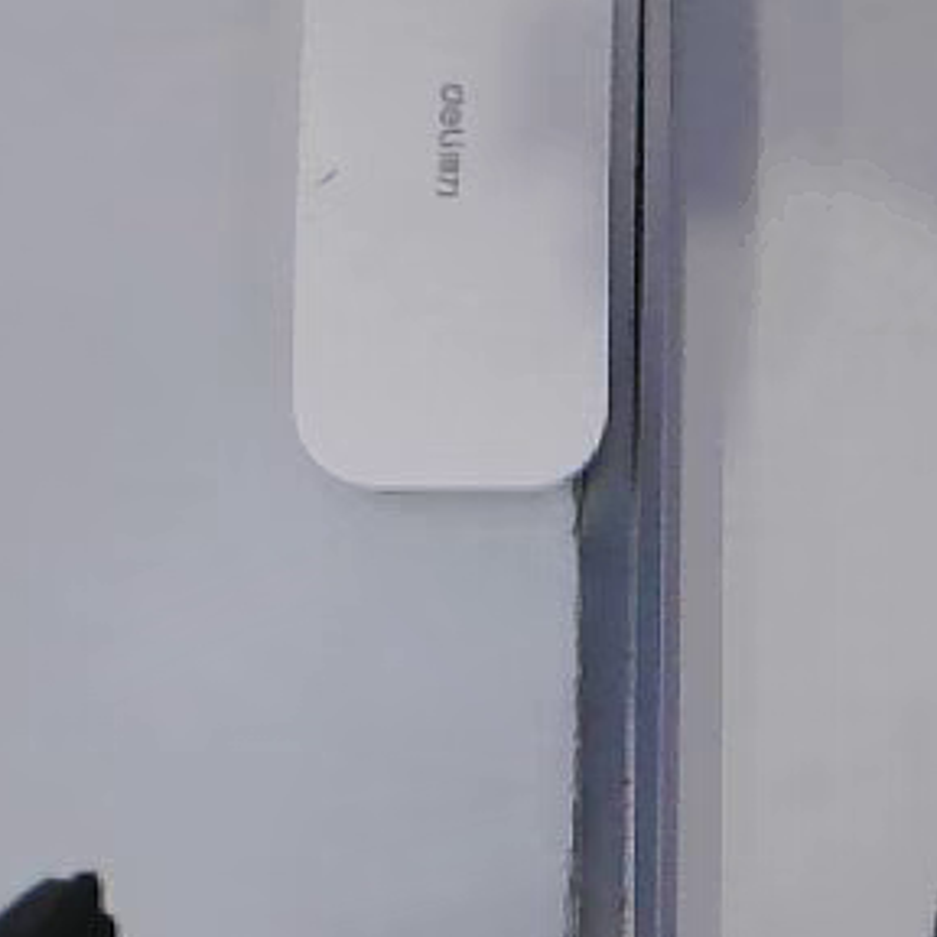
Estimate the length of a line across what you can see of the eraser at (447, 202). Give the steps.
Actual size ≈ 6.0 cm
Opposite edges: (299, 198), (608, 208)
Size in the image = √((608 - 299)² + (208 - 198)²) = 309 px
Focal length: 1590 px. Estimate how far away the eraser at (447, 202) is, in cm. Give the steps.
Distance = focal length × actual size / size in the image = 1590 × 6.0 / 309 = 30.9 cm
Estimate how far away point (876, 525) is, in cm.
33.2
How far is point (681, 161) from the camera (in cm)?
34.3
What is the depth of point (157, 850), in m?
0.325
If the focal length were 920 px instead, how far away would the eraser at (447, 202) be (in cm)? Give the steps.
Distance = focal length × actual size / size in the image = 920 × 6.0 / 309 = 17.9 cm
